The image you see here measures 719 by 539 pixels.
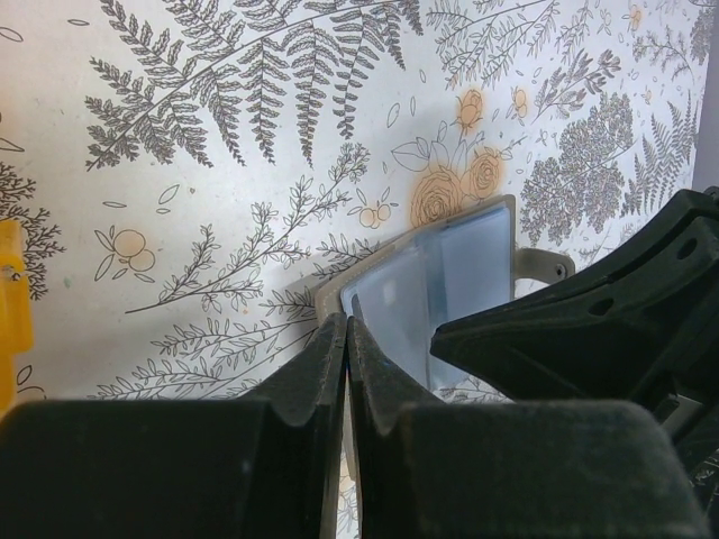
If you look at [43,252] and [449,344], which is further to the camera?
[449,344]

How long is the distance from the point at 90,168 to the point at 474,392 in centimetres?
26.2

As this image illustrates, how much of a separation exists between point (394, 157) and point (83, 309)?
14.7cm

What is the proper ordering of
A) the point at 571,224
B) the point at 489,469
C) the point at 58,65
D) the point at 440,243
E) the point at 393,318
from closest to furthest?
the point at 489,469
the point at 58,65
the point at 393,318
the point at 440,243
the point at 571,224

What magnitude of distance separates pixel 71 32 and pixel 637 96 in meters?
0.383

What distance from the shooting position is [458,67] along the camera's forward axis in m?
0.226

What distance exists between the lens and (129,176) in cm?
14.8

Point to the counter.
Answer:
[225, 225]

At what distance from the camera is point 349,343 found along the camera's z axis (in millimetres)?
116

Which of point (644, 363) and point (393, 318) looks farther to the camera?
point (393, 318)

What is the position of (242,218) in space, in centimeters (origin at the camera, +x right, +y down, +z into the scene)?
(-4.3, -2.2, 17.5)

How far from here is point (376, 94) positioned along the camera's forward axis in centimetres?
20.0

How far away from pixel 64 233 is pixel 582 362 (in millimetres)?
194

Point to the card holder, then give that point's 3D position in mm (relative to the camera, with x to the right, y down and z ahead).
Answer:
[449,270], at (54, -2, 240)

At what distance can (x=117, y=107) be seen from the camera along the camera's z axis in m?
0.142

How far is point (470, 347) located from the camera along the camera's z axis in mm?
202

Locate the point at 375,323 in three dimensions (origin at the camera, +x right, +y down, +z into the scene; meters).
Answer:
(0.011, 0.023, 0.203)

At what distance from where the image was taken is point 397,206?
0.222 metres

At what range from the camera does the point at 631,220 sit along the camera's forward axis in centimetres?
39.0
